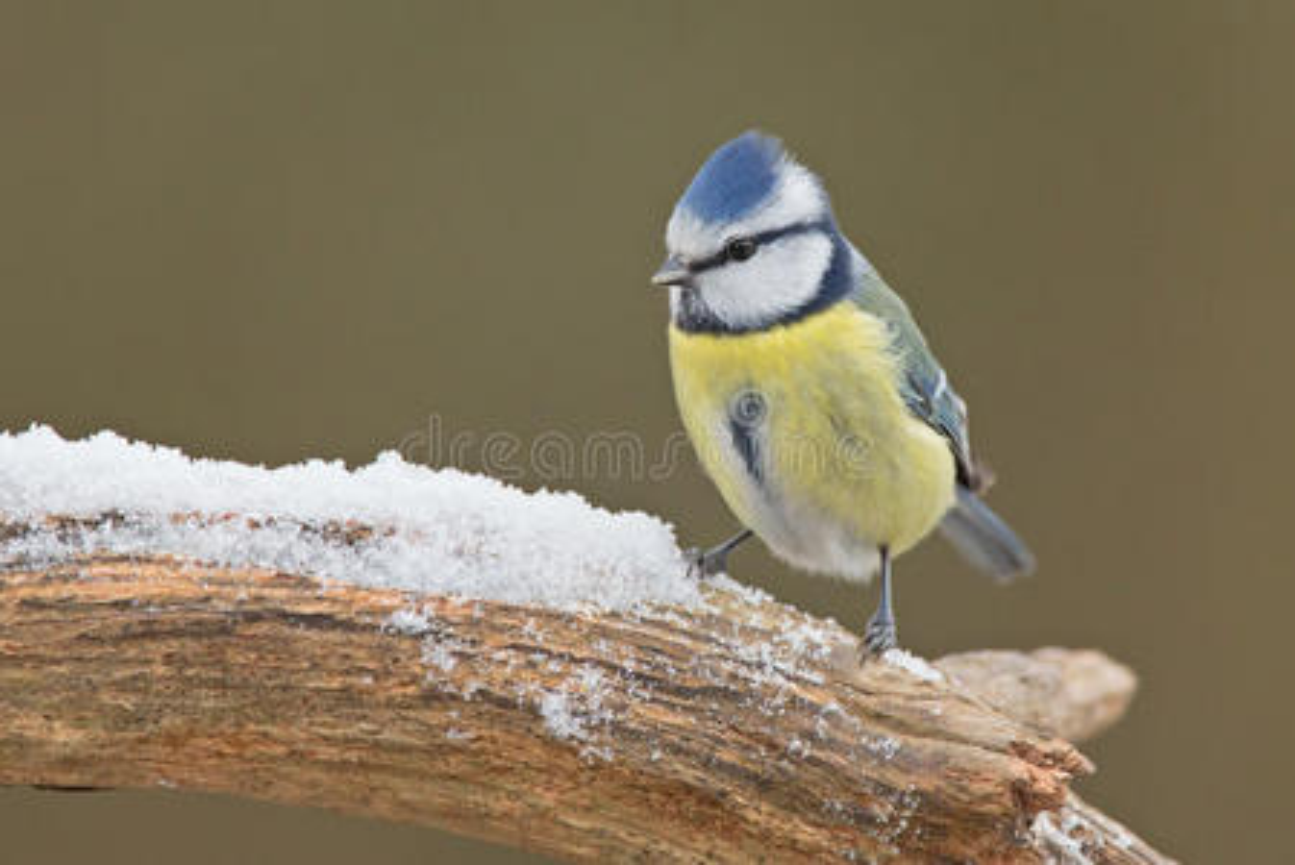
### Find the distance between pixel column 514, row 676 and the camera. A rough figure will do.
29 centimetres

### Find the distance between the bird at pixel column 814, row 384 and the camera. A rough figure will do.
32 centimetres

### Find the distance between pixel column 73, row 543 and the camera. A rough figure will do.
29 centimetres

